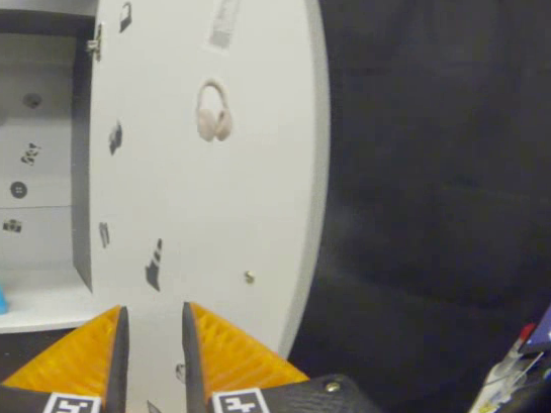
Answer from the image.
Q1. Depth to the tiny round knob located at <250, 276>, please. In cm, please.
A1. roughly 20.8 centimetres

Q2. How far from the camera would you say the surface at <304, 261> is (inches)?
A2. roughly 7.2 inches

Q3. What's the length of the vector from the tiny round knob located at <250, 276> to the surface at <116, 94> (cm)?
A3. roughly 27.7 centimetres

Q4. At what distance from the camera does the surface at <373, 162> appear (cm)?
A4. roughly 85.5 centimetres

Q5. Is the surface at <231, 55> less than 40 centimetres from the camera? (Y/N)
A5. Y

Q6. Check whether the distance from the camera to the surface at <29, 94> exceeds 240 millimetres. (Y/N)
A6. Y

